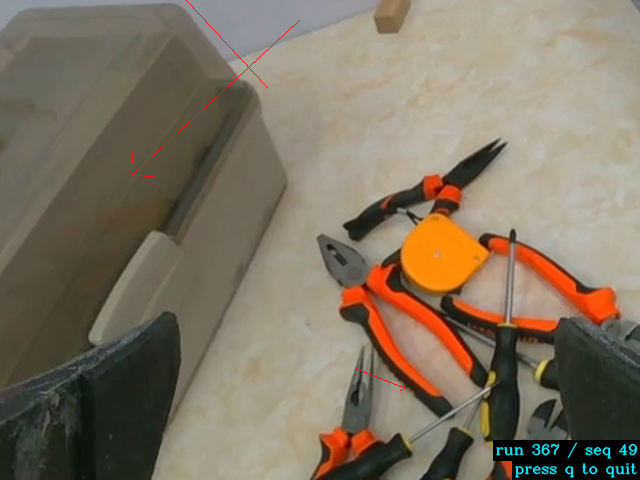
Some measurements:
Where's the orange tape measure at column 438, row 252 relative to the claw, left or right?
Right.
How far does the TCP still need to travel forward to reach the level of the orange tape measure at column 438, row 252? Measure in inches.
Approx. 9.2 inches.
